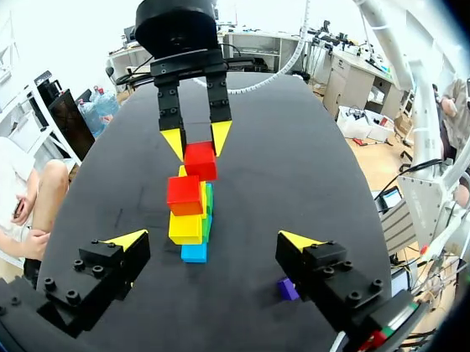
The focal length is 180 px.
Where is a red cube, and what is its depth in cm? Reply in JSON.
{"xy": [184, 196], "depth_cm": 15.9}
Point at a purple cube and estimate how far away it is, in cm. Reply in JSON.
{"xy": [286, 287], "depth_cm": 16.6}
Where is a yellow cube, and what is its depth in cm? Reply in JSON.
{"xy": [184, 228], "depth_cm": 16.7}
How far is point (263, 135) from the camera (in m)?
0.383
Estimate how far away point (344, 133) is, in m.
1.450
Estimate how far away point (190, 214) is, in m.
0.174
